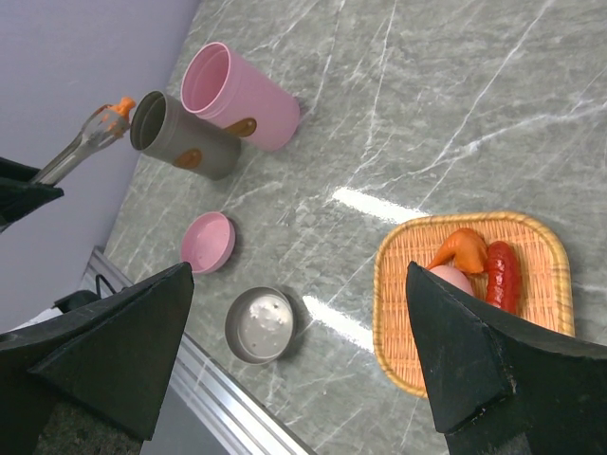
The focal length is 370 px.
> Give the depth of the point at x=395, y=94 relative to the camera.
52.0cm
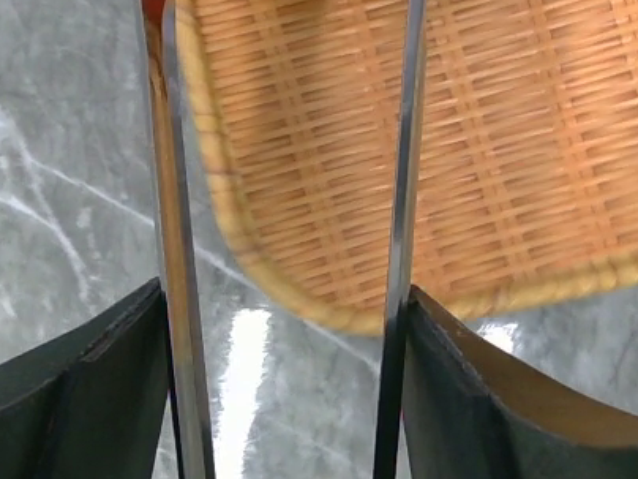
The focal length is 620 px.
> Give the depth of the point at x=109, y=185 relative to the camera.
24.9cm
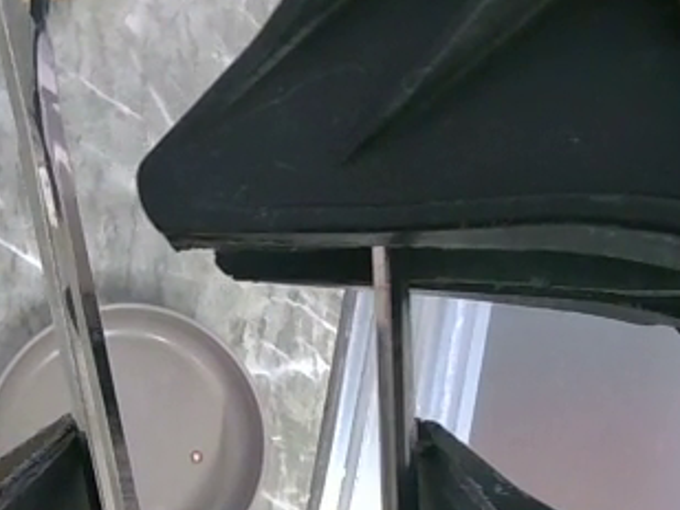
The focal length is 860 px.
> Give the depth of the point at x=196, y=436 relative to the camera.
36.2cm
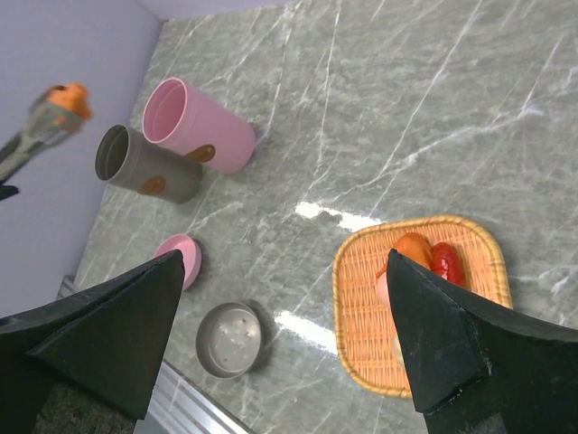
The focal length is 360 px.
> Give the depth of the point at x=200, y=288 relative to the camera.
63.1cm
